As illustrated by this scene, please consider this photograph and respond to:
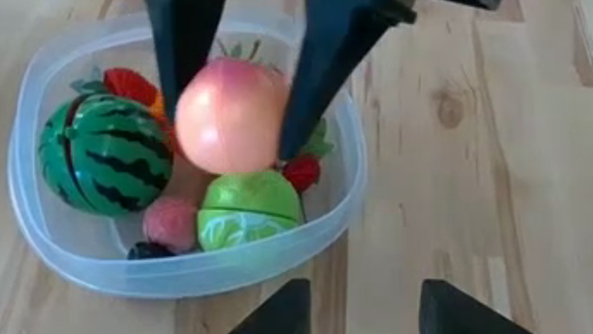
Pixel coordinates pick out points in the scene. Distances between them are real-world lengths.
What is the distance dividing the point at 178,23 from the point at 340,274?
0.15 meters

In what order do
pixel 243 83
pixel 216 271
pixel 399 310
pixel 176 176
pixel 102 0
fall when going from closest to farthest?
pixel 243 83, pixel 216 271, pixel 399 310, pixel 176 176, pixel 102 0

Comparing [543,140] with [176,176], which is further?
[543,140]

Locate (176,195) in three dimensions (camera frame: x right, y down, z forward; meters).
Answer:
(-0.063, 0.016, 0.300)

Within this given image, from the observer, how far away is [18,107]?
13.38 inches

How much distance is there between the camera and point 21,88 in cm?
35.1

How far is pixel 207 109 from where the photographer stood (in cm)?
23.0

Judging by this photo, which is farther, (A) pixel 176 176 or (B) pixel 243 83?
(A) pixel 176 176

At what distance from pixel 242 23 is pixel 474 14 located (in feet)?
0.61

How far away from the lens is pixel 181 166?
0.31 metres

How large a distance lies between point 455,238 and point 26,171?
0.24 metres

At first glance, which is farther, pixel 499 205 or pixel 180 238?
pixel 499 205

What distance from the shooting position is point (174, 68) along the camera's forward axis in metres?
0.25

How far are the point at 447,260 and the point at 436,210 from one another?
0.106ft

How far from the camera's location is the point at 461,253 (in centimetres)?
30.1

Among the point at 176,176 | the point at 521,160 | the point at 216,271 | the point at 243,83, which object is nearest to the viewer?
the point at 243,83

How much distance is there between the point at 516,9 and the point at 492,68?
0.07 metres

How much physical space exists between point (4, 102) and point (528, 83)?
0.34 m

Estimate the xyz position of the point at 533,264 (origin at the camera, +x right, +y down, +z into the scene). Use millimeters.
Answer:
(131, 54, 299)

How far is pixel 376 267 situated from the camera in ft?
0.96

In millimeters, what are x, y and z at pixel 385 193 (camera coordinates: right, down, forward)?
(52, 16, 323)

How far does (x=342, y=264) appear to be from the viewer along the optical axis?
294mm

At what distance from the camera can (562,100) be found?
14.82 inches
